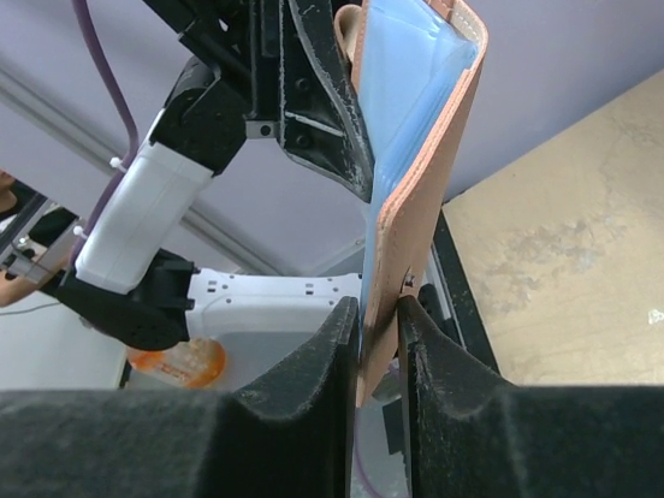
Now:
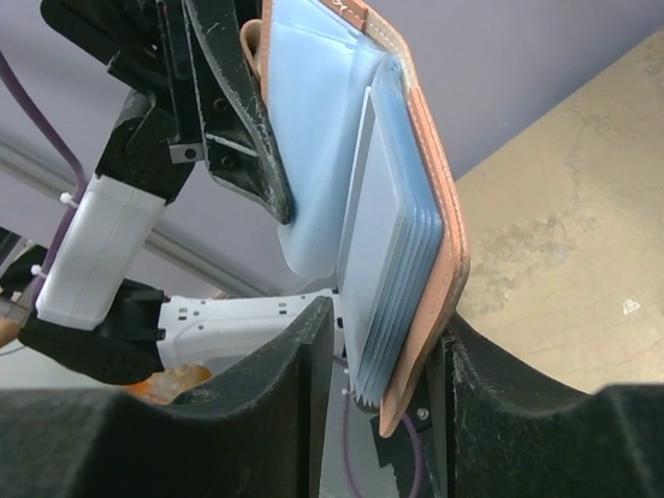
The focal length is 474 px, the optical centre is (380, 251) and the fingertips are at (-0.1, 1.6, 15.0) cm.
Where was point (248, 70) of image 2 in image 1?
[339, 53]
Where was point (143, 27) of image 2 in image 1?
[222, 1]
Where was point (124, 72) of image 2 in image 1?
[193, 42]
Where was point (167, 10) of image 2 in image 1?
out of view
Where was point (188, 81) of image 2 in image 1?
[274, 59]
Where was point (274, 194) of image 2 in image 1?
[362, 173]
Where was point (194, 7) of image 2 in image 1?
out of view
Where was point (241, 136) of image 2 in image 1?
[321, 116]
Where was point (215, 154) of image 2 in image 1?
[292, 132]
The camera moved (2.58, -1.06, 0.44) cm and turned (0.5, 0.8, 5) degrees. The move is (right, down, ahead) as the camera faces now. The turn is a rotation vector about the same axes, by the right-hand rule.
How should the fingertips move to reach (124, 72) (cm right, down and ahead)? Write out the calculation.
Same point in image 1: (193, 42)
Lens distortion: small
Corrected for the turn = (193, 42) rotated by (-0.5, -0.8, -5) degrees = (169, 63)
Shift in x = 169 - 124 = 45 px
Pixels from centre = 169 - 380 = -211 px
Depth = (focal length * move right - pixels from centre * move ahead) / shift = (474 * 2.58 - (-211) * 0.44) / 45 = (1222.92 - (-92.84)) / 45 = 1315.76 / 45 = 29.2 cm
Right of the camera: about -16.1 cm
Down from the camera: about -11.2 cm
From the fingertips = (right, down, depth) - fingertips = (-16.1, -11.2, 29.2) - (-0.1, 1.6, 15.0) = (-16.0, -12.8, 14.2) cm
Would the fingertips close on that exact spot? no
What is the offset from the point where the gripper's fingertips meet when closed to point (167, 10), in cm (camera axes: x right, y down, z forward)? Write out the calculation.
Same point in image 1: out of view, so can't triangulate
Depth by eye: about 22.0 cm
Right of the camera: about -10.0 cm
Down from the camera: about -11.4 cm
From the fingertips = (right, down, depth) - fingertips = (-10.0, -11.4, 22.0) - (-0.1, 1.6, 15.0) = (-9.9, -13.0, 7.0) cm
Would the fingertips close on that exact spot? no
